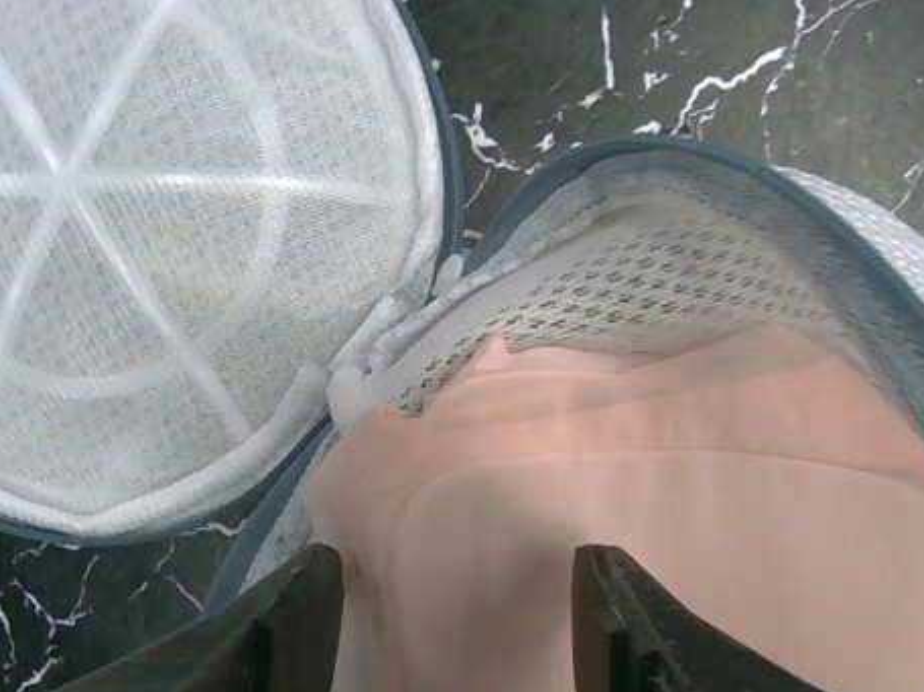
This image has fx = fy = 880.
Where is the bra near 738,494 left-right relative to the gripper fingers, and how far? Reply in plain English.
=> It's 0.052 meters to the right.
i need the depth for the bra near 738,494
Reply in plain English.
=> Close to 0.162 meters.
